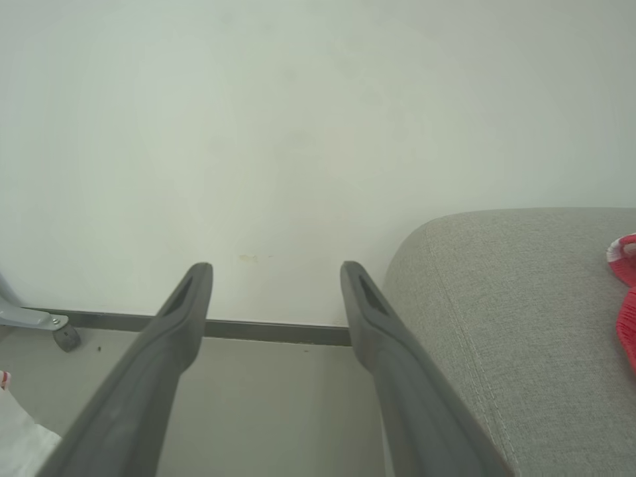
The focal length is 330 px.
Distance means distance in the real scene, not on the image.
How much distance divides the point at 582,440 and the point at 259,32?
491 mm

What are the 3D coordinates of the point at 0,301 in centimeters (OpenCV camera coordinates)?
(-74.6, 14.6, 66.8)

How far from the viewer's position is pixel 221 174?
51.4 cm

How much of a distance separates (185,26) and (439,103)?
0.341m

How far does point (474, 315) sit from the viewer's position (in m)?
0.274

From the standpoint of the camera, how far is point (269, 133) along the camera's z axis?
476mm

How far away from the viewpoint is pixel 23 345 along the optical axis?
67.6cm

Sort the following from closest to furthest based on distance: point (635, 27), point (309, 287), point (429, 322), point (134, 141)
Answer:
point (429, 322), point (635, 27), point (134, 141), point (309, 287)

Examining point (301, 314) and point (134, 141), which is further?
point (301, 314)

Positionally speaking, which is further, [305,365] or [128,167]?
[305,365]

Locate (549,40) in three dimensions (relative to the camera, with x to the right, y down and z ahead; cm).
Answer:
(26.3, -22.6, 39.3)

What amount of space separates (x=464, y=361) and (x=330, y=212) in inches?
12.86

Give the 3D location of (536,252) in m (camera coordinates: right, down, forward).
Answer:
(0.205, 0.014, 0.317)

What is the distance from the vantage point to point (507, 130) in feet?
1.460

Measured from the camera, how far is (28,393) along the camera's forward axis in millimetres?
567

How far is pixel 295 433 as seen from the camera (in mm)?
515

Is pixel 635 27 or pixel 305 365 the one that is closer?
pixel 635 27

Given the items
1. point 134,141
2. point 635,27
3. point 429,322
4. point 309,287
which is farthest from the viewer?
point 309,287

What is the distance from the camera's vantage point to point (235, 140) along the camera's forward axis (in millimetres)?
484

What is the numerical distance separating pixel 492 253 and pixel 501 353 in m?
0.127

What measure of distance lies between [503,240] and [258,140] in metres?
0.343

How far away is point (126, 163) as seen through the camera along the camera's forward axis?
1.699 ft

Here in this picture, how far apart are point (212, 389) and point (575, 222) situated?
2.013ft
